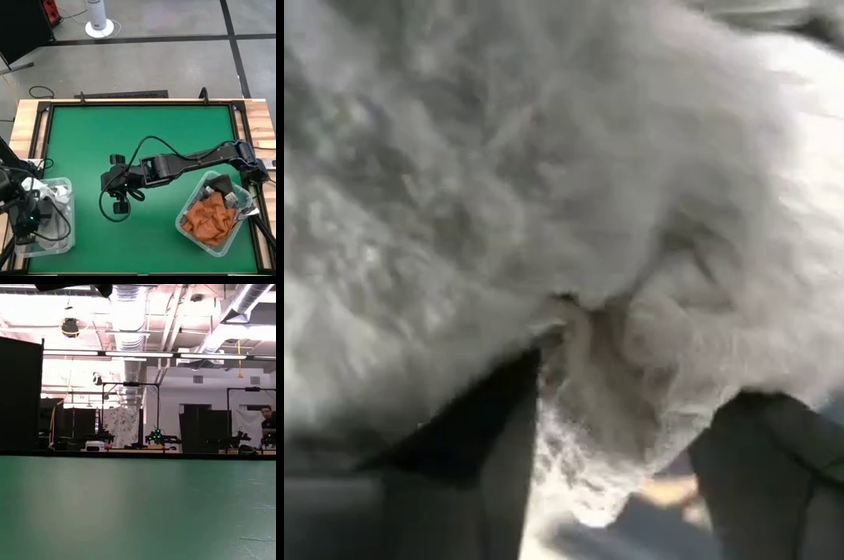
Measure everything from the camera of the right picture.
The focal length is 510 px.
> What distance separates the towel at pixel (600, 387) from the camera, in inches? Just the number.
3.7
